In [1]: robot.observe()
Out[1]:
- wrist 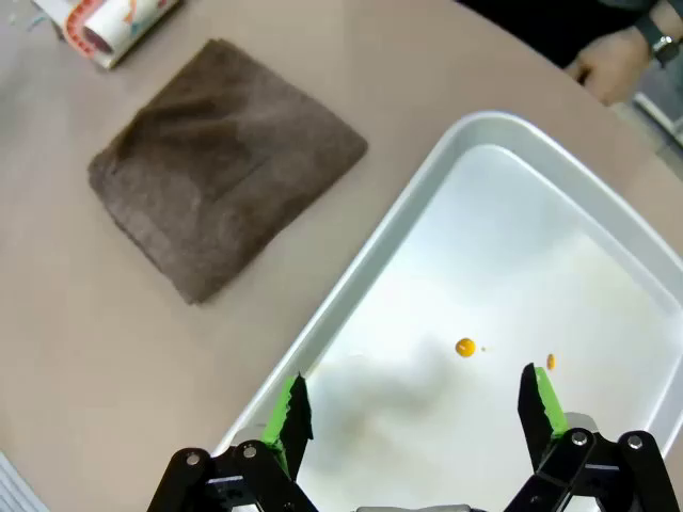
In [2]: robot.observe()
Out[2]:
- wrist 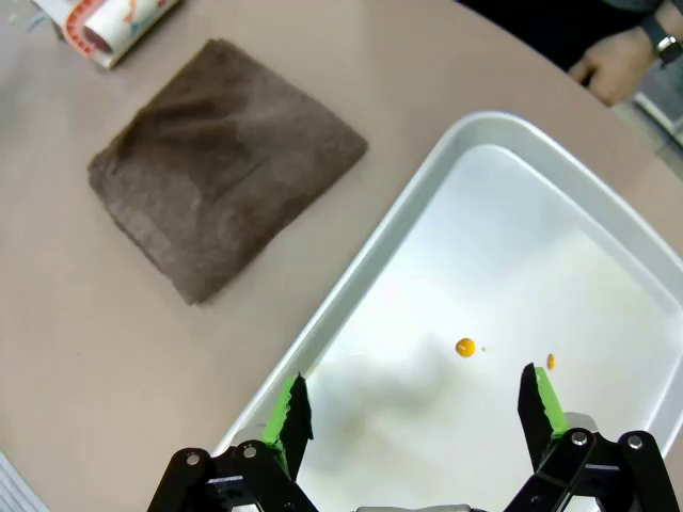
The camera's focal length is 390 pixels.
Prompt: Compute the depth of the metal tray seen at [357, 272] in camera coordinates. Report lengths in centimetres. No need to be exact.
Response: Roughly 23 centimetres from the viewpoint.

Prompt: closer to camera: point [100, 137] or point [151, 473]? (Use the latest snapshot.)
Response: Point [151, 473] is nearer the lens.

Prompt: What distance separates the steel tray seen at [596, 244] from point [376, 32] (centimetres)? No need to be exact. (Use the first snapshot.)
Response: Close to 24 centimetres.

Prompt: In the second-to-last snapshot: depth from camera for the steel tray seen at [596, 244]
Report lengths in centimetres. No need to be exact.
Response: 25 centimetres or so.

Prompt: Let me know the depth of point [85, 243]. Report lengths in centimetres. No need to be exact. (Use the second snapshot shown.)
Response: Looks like 26 centimetres.

